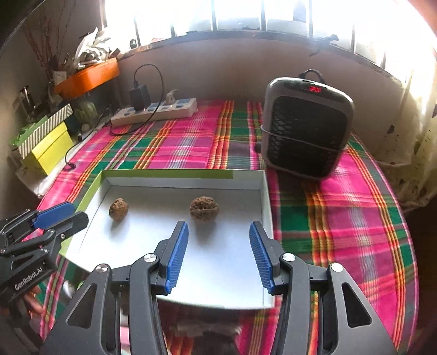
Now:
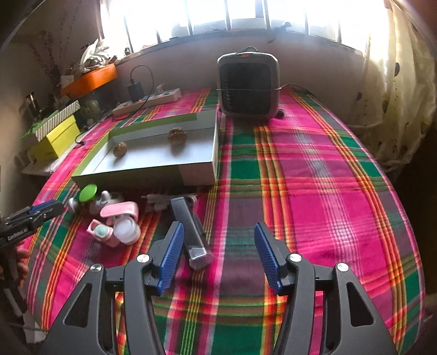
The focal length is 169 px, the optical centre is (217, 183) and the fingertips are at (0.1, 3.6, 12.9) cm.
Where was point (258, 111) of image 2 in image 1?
[313, 171]
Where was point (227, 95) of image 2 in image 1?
[276, 142]
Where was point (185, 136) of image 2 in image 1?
[216, 211]
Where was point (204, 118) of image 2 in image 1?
[244, 176]
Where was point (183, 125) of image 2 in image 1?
[211, 183]
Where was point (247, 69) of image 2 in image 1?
[315, 112]
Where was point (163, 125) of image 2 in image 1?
[180, 178]
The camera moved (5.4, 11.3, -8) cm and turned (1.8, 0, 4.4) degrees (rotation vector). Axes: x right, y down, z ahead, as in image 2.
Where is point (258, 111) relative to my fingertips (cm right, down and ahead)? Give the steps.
In image 1: (313, 171)
Lens distortion: too large to triangulate
Depth by eye: about 28.1 cm
Right of the camera: about 7.5 cm
Down from the camera: about -13.2 cm
From the fingertips = (right, down, depth) - fingertips = (7.5, -13.2, 28.1) - (0.1, 3.6, 12.9) = (7.4, -16.8, 15.2) cm
Between the fingers? no
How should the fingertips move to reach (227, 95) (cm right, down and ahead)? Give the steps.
In image 1: (276, 142)
Lens distortion: too large to triangulate
Depth by eye: about 28.4 cm
Right of the camera: about 1.9 cm
Down from the camera: about -16.4 cm
From the fingertips = (right, down, depth) - fingertips = (1.9, -16.4, 28.4) - (0.1, 3.6, 12.9) = (1.8, -20.0, 15.5) cm
Between the fingers? no
